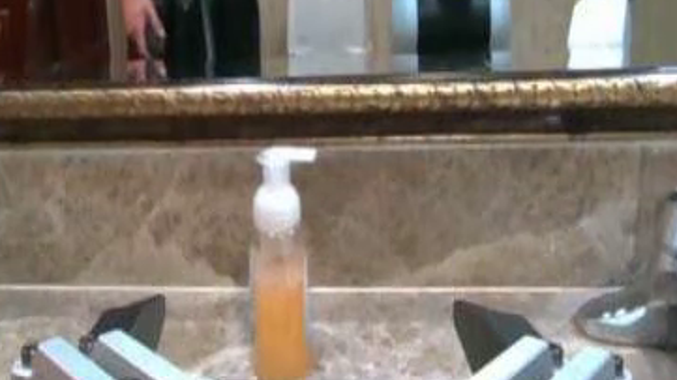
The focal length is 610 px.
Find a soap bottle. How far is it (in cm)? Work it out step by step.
Location: (278, 255)
Opposite edges: (250, 265), (306, 266)
Span in pixels = √((306 - 250)² + (266 - 265)²) = 56 px
Actual span ≈ 4.0 cm
Distance from the camera = focal length × actual span / span in pixels = 610 × 4.0 / 56 = 43.6 cm
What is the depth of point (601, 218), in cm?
50.2
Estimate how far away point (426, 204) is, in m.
0.511
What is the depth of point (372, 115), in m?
0.502
